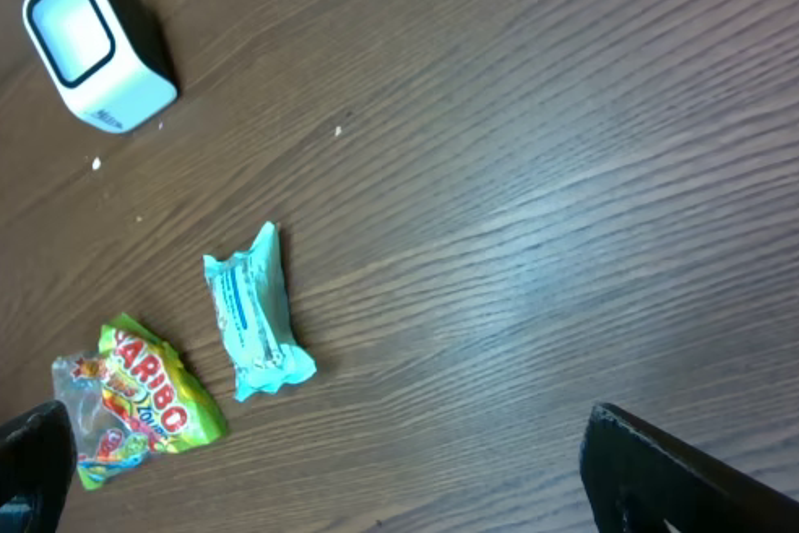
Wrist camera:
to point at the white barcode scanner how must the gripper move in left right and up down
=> Roughly 19.8 cm to the left and 4.9 cm up.
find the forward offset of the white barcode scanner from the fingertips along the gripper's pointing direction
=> Roughly 40.1 cm.
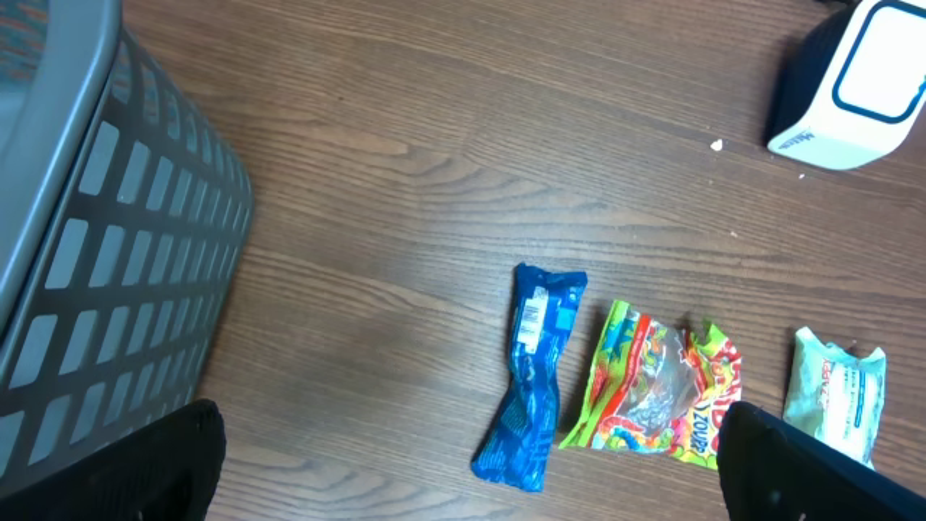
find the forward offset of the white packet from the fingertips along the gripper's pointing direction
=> Roughly 23.1 cm.
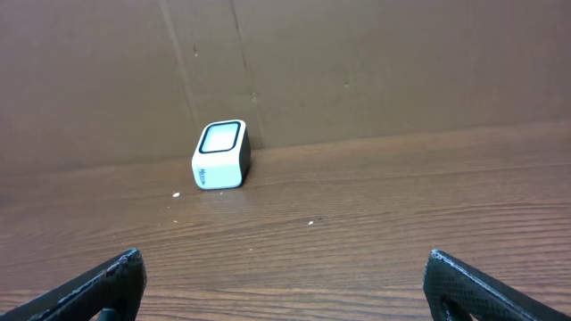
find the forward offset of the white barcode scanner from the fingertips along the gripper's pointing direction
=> Roughly 38.6 cm.
